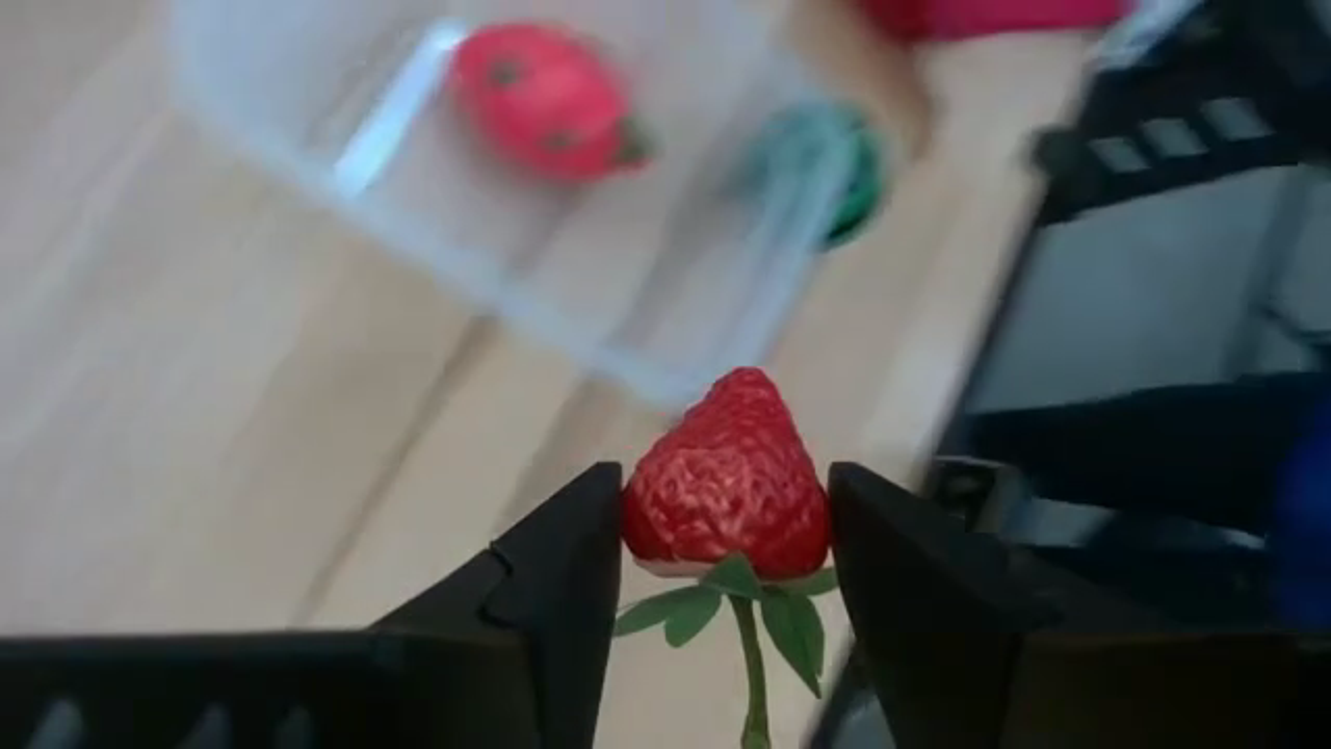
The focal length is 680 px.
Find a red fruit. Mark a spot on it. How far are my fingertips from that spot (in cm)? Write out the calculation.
Where the fingertips would meet: pixel (733, 499), depth ≈ 11.0 cm
Red fruit: pixel (722, 492), depth ≈ 9.4 cm
Forward = object depth − fingertip depth = 9.4 − 11.0 = -1.6 cm
Right of the fingertips ≈ -0.3 cm
Down from the fingertips ≈ -0.4 cm
Distance = √(forward² + right² + down²) = √((-1.6)² + (-0.3)² + (-0.4)²) = 1.7 cm
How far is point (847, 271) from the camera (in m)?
0.336
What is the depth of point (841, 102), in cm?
33.6
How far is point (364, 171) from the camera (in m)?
0.245
